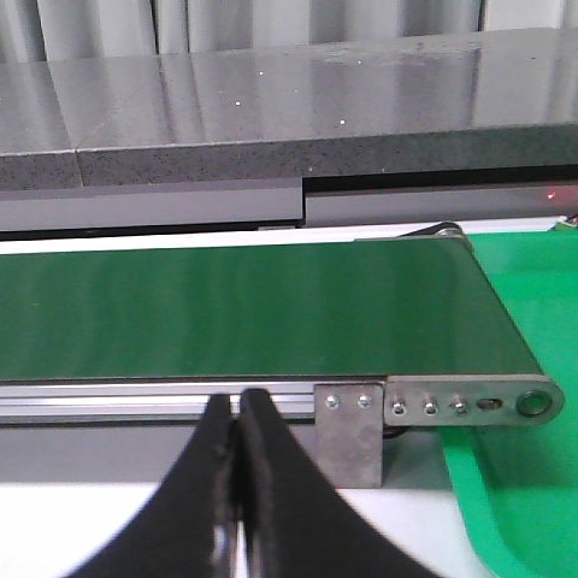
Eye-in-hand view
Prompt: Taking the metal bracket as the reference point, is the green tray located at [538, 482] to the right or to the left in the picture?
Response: right

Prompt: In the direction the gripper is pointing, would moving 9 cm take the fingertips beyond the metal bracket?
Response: No.

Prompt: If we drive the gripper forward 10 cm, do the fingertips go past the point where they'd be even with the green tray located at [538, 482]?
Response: No.

